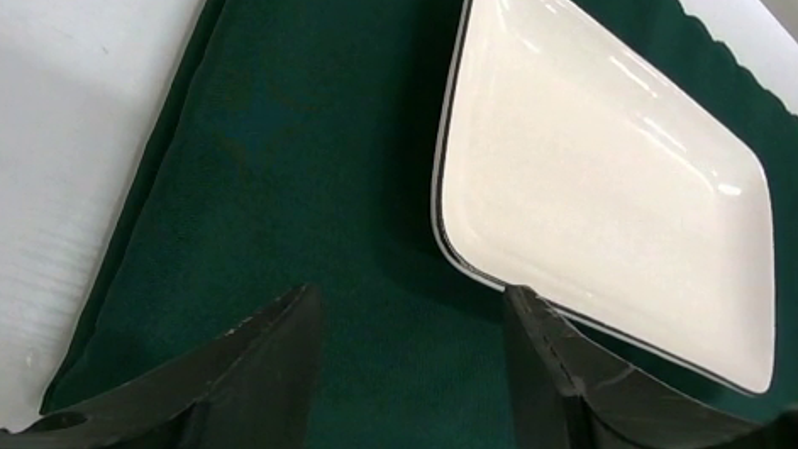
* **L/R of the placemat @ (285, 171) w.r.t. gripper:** Left
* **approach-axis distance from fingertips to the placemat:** 3.2 inches
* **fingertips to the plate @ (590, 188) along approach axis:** 5.6 inches
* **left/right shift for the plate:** 3.1 inches to the right
